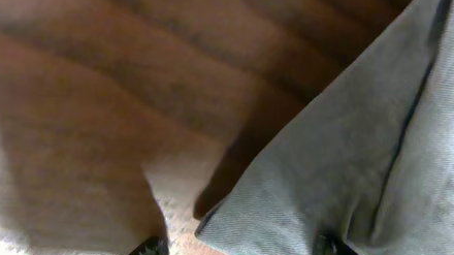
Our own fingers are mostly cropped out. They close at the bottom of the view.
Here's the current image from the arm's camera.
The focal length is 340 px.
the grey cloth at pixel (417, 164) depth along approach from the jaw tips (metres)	0.022
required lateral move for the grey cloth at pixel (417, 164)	right
